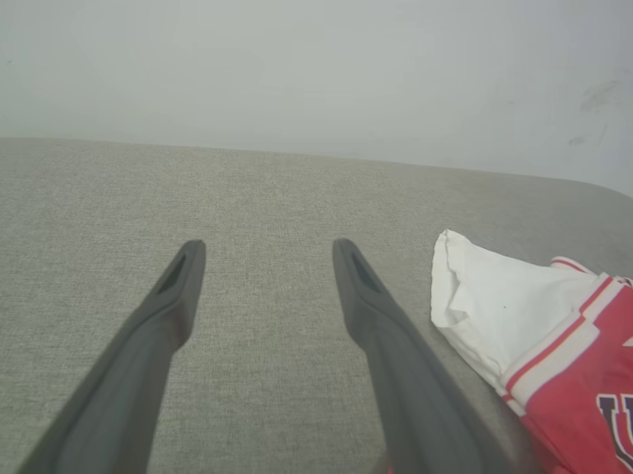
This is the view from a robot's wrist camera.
What depth would a depth sensor at the camera report for the surface at (432, 190), in cm? Leave out the unit. 40.7
In this picture, how far from the camera is the surface at (74, 23), in cm? Leave out the unit. 40.0
what is distance of the surface at (72, 216) to the camera
Give it in cm. Leave out the unit. 24.3
Check which of the surface at (326, 439) and the surface at (126, 279) is farther from the camera. surface at (126, 279)
What's the camera's distance to the surface at (415, 99), in cm? Leave out the unit. 58.9
From where this photo was taken, how far away is the surface at (269, 48), in cm? Leave out the unit. 48.2
need distance the surface at (326, 439) to the surface at (269, 48)
Give it in cm. Leave out the unit. 51.0
